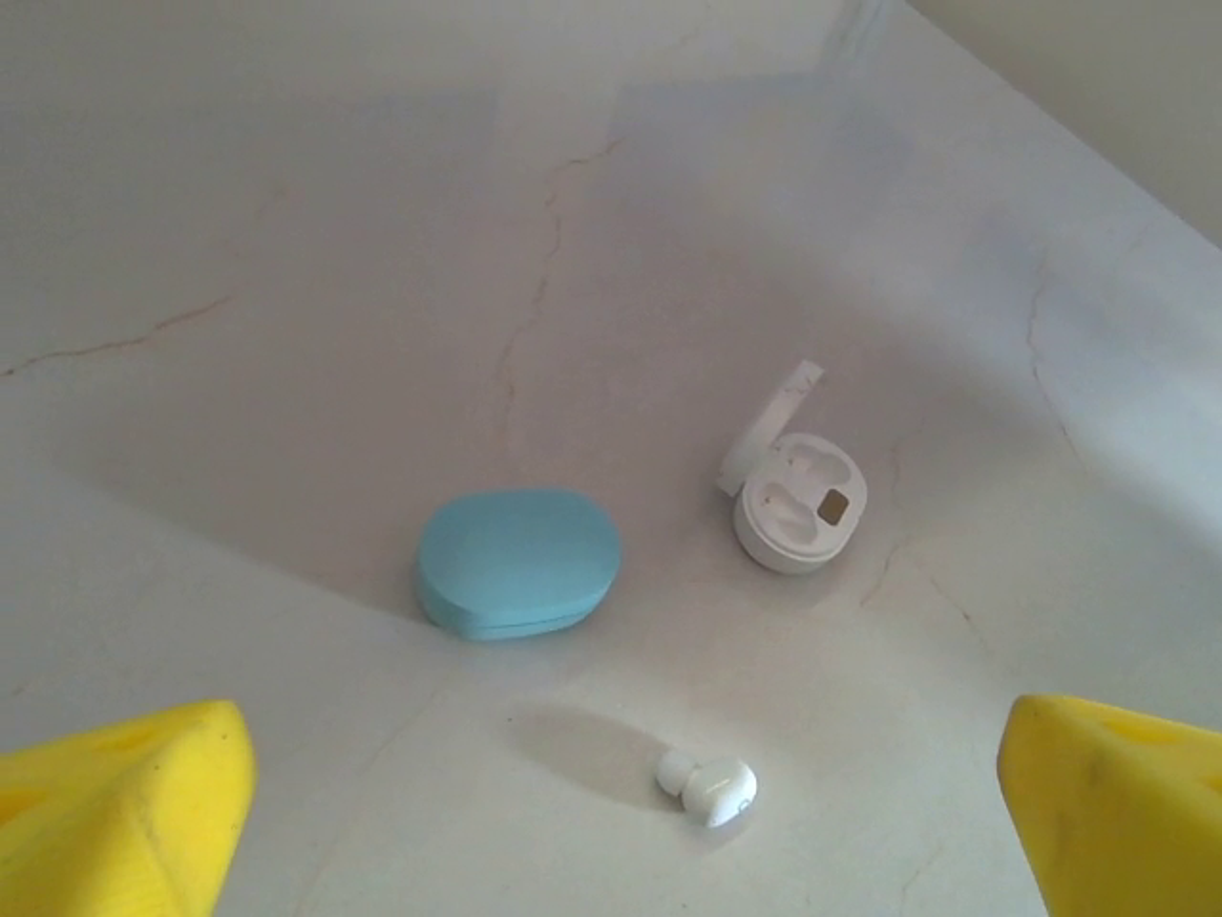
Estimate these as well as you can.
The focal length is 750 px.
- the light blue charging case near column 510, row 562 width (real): 58 mm.
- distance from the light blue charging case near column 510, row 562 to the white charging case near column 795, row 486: 111 mm.
